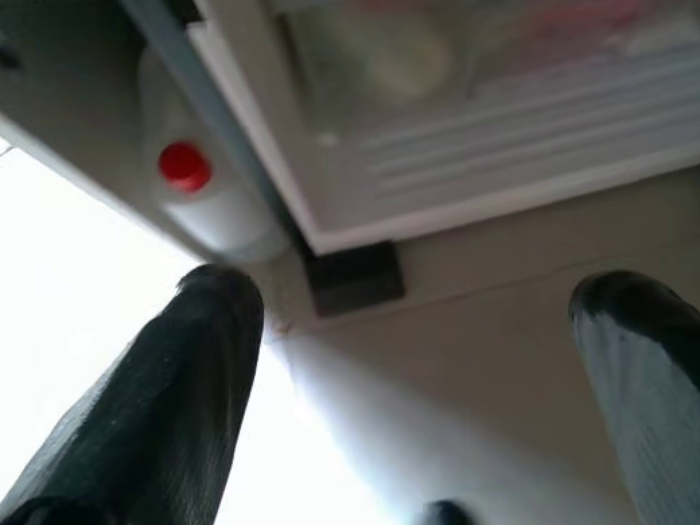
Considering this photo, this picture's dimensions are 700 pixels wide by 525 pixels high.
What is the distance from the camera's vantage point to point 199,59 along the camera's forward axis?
261 mm

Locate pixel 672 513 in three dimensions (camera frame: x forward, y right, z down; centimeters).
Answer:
(6.9, 4.2, 3.3)

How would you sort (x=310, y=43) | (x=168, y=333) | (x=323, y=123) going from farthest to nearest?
(x=323, y=123), (x=310, y=43), (x=168, y=333)

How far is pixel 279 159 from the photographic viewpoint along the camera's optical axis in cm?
38.6

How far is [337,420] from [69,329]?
0.36 metres

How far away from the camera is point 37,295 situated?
0.73 meters

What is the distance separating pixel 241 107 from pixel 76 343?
0.53 metres

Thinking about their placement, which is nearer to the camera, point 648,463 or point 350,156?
point 648,463

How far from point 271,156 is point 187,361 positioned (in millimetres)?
318

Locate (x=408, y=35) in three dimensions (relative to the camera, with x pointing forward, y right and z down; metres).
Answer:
(0.487, 0.051, -0.198)

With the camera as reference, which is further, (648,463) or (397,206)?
(397,206)

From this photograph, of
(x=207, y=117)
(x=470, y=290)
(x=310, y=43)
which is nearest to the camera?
(x=207, y=117)

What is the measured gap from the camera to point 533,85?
0.61 m

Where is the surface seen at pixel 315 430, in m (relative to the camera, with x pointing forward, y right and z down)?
(0.650, -0.040, 0.199)

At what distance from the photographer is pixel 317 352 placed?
0.67 m

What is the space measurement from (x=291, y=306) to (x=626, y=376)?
62.1 cm

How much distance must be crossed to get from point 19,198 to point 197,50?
65.4 cm

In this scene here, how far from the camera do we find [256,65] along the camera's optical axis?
32.1 centimetres

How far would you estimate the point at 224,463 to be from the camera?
0.264ft

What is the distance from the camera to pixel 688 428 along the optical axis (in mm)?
64

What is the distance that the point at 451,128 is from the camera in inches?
24.39

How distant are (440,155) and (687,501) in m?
0.57

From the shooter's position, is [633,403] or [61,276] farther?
[61,276]
